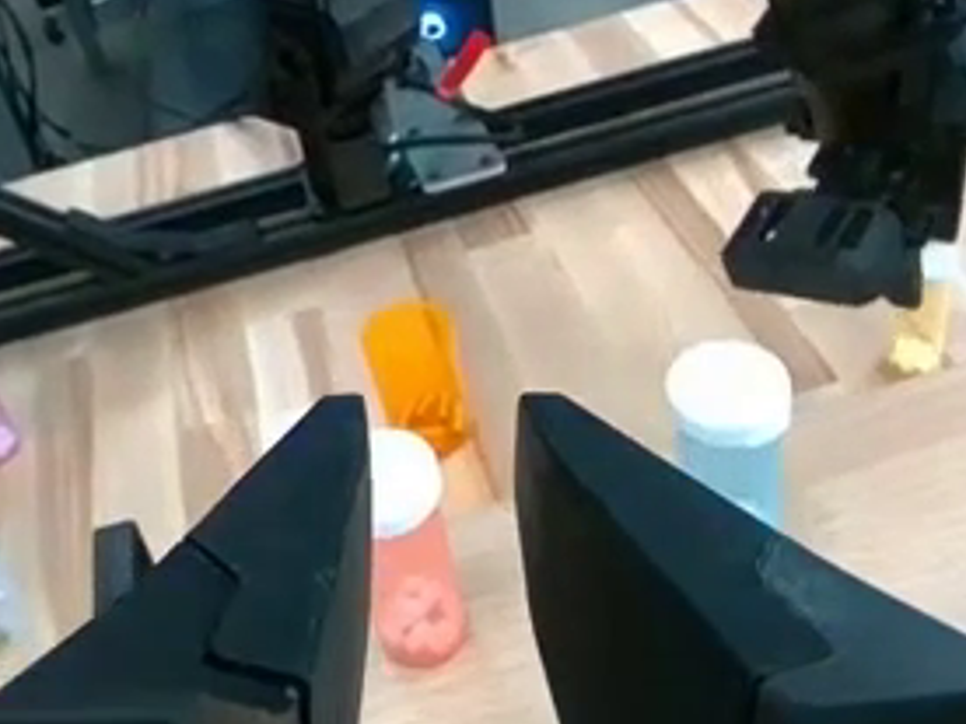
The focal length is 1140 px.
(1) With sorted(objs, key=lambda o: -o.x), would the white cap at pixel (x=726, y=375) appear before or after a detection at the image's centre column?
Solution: before
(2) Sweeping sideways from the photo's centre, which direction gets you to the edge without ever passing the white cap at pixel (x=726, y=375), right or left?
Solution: left
